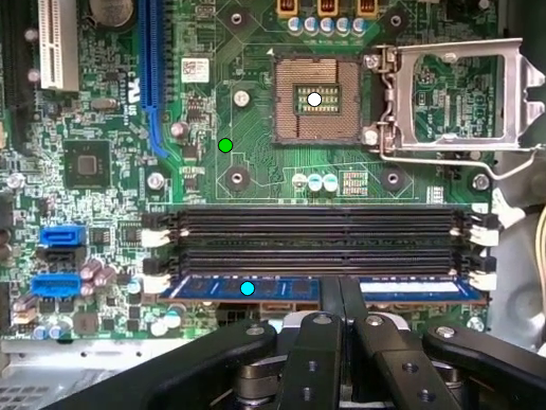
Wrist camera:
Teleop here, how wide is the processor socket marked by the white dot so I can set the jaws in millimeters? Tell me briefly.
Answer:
39 mm, roughly.
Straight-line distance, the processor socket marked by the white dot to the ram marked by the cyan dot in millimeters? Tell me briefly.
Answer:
It comes to 91 mm.
